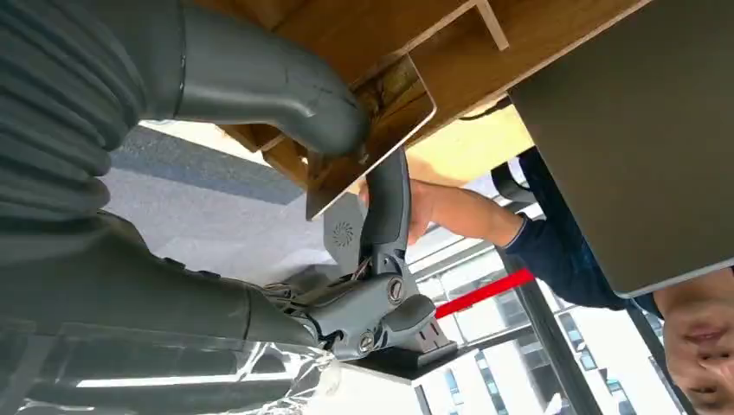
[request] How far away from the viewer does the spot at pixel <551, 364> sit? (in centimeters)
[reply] 301.1
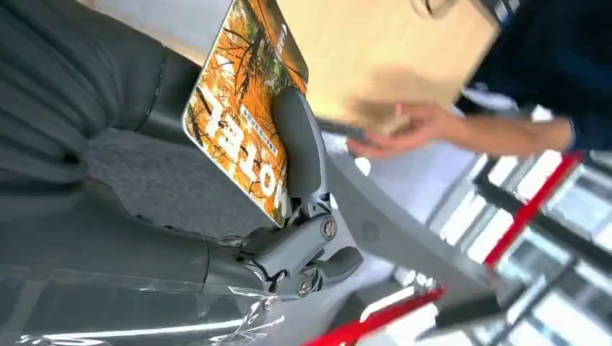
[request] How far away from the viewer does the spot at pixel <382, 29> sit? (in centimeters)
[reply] 38.7
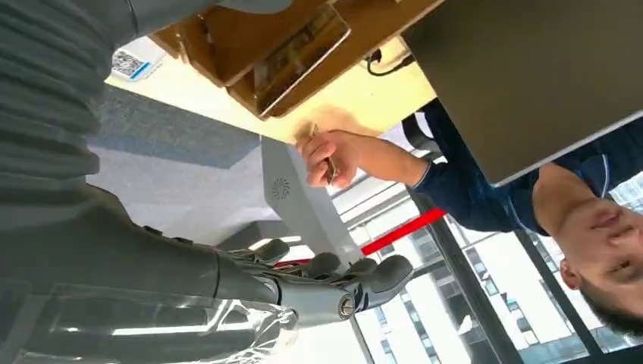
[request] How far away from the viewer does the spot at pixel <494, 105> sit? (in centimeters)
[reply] 24.5
